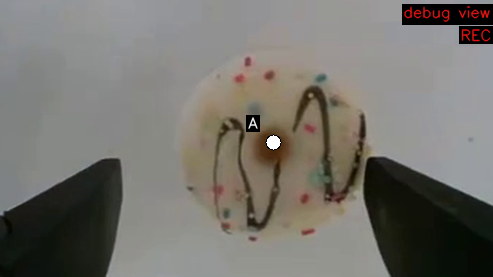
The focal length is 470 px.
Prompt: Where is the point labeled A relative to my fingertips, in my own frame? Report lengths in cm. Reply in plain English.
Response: In the tool frame, the point labeled A is offset from the fingertips by 0.6 cm right, 1.0 cm up and 0.1 cm forward.

